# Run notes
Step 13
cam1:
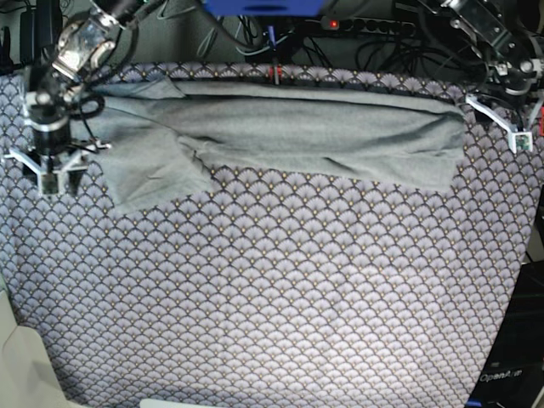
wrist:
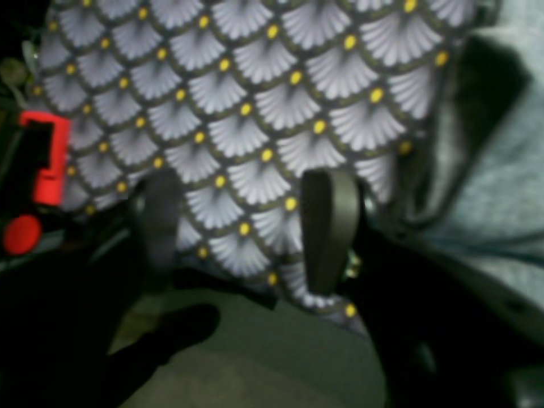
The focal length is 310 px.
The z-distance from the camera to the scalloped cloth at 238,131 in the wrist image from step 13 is 6 inches.
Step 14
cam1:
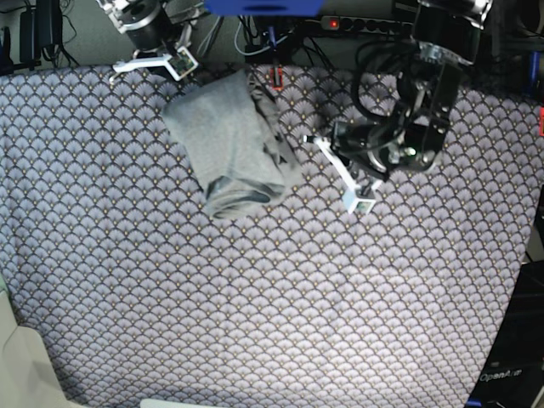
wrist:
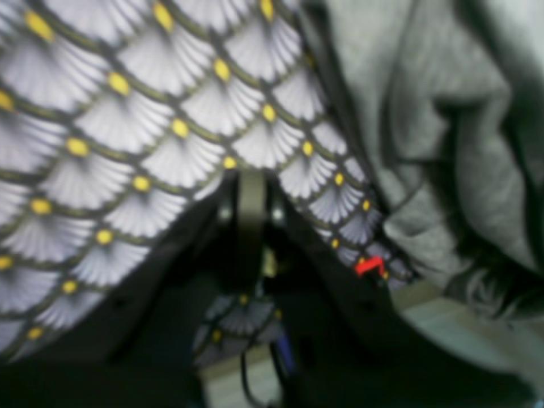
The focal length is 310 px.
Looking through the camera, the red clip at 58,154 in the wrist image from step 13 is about 7 inches away.
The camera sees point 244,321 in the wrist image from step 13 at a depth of 42 inches.
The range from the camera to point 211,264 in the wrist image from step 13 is 7 inches.
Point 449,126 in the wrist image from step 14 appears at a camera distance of 6 inches.
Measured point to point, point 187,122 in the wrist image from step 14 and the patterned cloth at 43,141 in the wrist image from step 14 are 2 inches apart.
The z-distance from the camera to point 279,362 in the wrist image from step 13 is 40 inches.
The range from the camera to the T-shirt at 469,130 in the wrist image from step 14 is 6 inches.
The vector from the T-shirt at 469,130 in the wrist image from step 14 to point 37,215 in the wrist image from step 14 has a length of 7 inches.
